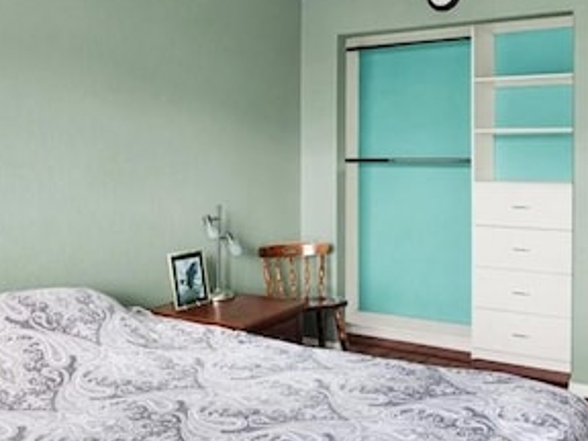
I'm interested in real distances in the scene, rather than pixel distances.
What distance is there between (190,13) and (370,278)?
7.20 feet

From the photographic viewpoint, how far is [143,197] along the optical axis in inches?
128

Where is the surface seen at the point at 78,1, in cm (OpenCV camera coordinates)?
(-94, -99, 289)

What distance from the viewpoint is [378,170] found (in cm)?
437

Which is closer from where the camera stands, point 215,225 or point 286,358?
point 286,358

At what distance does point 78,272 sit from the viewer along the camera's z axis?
9.84 ft

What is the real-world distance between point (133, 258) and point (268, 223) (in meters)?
1.02

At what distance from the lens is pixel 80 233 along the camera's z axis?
2985 mm

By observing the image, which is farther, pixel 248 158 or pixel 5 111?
pixel 248 158

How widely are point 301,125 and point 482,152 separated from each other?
126cm

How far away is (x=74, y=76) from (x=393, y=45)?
2149 mm

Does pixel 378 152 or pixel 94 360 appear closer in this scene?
pixel 94 360

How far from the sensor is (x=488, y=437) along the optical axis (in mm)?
1529

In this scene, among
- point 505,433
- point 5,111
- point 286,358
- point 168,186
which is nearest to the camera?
point 505,433

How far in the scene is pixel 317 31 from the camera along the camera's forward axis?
4129 millimetres

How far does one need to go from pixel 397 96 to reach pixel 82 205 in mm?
2206

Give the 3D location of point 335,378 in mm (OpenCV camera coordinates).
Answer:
(146, 497, 2019)

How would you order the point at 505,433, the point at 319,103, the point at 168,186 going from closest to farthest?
the point at 505,433
the point at 168,186
the point at 319,103

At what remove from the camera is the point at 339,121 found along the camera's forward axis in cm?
413

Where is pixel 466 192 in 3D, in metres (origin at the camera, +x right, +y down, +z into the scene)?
(1.16, -0.18, 3.98)

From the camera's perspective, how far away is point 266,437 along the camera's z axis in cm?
164

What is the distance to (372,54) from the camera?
4300 mm

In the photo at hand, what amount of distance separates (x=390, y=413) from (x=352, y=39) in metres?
3.10
